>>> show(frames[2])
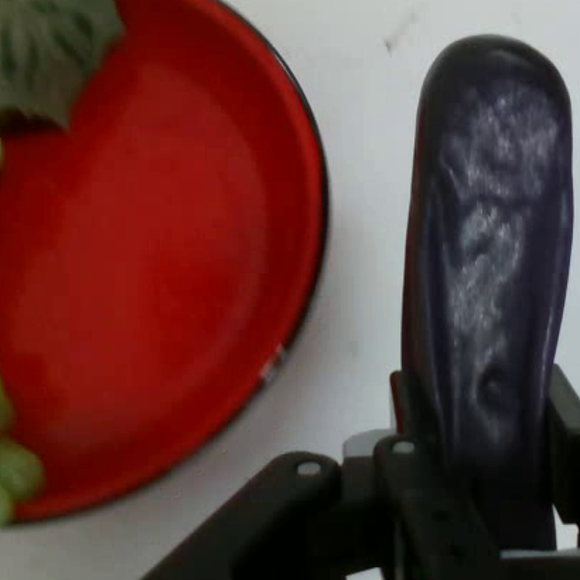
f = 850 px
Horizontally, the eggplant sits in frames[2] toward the right.
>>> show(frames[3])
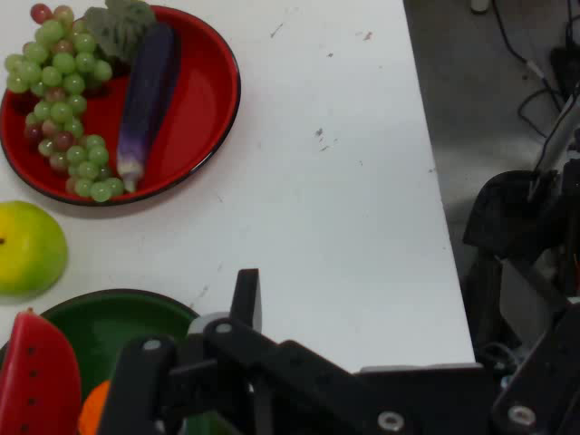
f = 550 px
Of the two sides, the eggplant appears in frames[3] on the left.
